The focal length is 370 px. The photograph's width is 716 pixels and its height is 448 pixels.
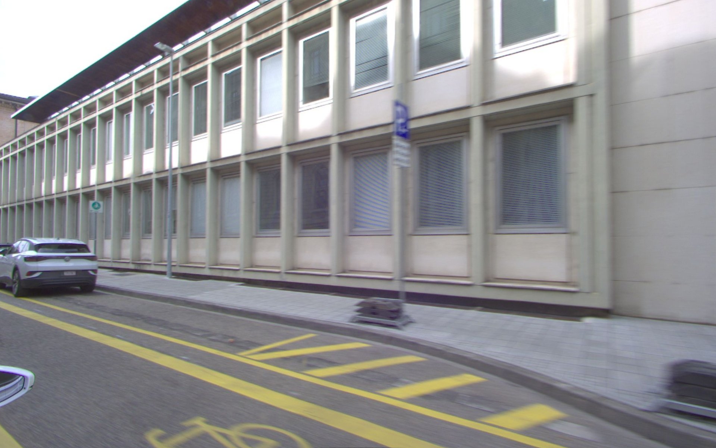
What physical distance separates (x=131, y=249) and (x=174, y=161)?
466 centimetres

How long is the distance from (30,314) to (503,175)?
10352 millimetres

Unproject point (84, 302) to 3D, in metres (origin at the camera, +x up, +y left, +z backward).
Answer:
(-1.94, 7.03, -9.42)

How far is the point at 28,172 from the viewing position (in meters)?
25.7

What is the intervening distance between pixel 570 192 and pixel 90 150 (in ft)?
76.7

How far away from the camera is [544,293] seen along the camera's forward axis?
703 cm

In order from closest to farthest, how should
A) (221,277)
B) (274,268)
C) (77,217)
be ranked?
(274,268) → (221,277) → (77,217)

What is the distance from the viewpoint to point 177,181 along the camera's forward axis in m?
15.2

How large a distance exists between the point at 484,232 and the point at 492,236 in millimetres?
253

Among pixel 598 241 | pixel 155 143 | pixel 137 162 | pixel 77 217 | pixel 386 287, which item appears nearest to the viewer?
pixel 598 241

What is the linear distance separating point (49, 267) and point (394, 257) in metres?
9.54

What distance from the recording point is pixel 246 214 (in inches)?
482

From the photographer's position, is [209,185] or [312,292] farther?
[209,185]

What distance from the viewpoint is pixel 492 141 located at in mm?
8045

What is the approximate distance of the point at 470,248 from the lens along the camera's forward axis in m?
8.21

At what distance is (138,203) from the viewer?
55.1 ft

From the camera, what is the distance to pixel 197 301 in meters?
8.99

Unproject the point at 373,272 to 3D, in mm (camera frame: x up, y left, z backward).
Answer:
(-1238, -400, -9619)

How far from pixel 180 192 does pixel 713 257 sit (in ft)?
51.0

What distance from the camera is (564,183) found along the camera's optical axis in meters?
7.18

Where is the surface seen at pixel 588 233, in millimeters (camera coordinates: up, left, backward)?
(-178, -4206, -6670)

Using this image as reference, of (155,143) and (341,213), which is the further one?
(155,143)
